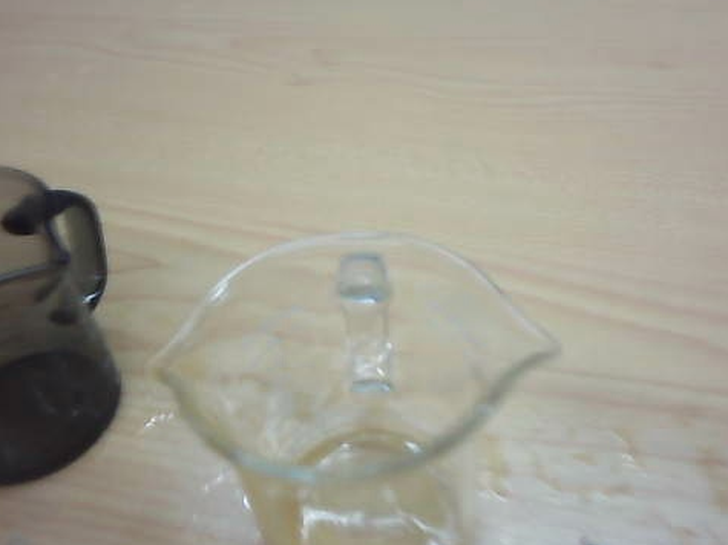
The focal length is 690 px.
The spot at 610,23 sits 360 mm from the camera.
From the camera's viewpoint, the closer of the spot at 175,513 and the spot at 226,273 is the spot at 175,513.
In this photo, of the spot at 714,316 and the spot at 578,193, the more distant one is the spot at 578,193.
